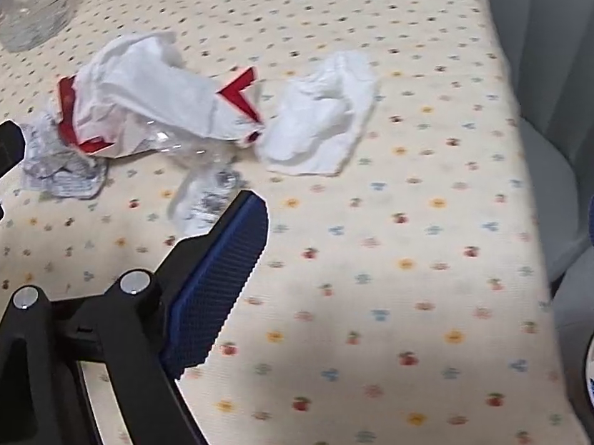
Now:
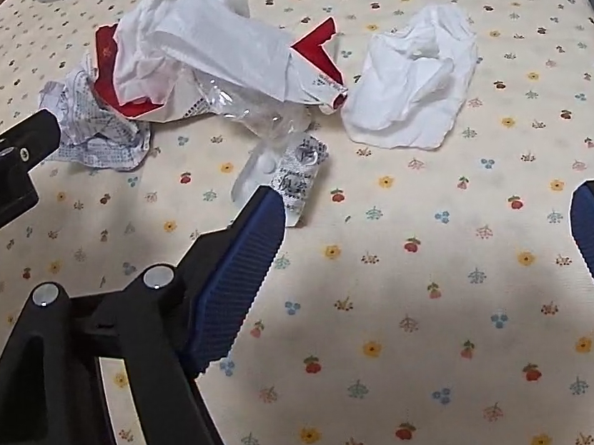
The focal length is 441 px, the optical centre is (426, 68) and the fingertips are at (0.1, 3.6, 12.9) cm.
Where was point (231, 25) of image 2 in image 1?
[165, 76]
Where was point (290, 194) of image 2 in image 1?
[211, 211]
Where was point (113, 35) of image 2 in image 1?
[72, 85]
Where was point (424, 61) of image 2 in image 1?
[325, 101]
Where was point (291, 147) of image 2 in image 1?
[212, 175]
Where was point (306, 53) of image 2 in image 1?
[230, 97]
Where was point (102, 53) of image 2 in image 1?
[64, 100]
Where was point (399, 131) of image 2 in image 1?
[305, 161]
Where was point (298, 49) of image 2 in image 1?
[223, 95]
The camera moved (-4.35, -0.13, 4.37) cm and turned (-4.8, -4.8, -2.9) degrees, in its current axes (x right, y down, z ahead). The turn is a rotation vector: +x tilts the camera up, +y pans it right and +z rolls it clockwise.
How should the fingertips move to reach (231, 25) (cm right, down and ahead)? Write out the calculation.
Same point in image 1: (165, 76)
Lens distortion: too large to triangulate
Estimated depth ≈ 22.0 cm
Right of the camera ≈ -10.5 cm
Down from the camera ≈ -2.3 cm
Offset = (right, down, depth) − fingertips = (-10.5, -2.3, 22.0) − (0.1, 3.6, 12.9) = (-10.6, -5.9, 9.1) cm
Between the fingers? no
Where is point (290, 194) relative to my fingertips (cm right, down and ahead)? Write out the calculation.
Same point in image 1: (211, 211)
Lens distortion: too large to triangulate
Estimated depth ≈ 18.5 cm
Right of the camera ≈ -6.1 cm
Down from the camera ≈ 5.6 cm
Offset = (right, down, depth) − fingertips = (-6.1, 5.6, 18.5) − (0.1, 3.6, 12.9) = (-6.2, 2.0, 5.6) cm
Between the fingers? no
